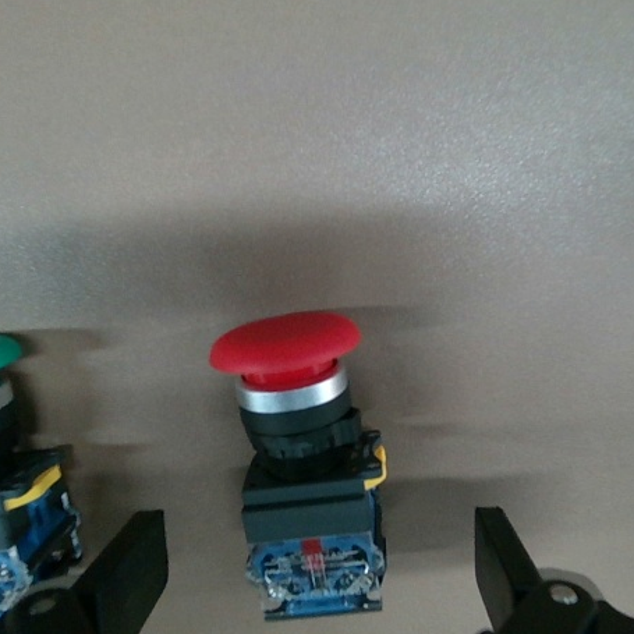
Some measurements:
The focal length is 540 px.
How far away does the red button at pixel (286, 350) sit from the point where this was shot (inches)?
5.5 inches

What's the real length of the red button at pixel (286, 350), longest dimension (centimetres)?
4.0 centimetres

